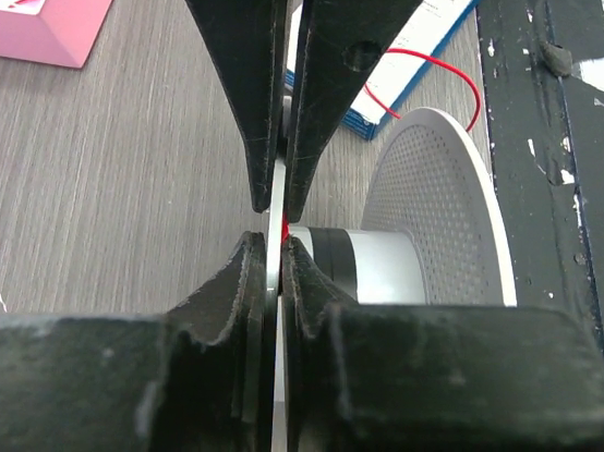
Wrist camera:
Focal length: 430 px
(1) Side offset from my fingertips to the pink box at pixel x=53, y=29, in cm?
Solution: That's 17 centimetres to the left.
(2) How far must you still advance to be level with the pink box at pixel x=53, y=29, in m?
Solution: Roughly 0.23 metres.
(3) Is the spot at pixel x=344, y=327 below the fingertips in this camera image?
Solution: Yes.
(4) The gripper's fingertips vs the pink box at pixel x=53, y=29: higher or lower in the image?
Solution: In the image, the gripper's fingertips appear lower than the pink box at pixel x=53, y=29.
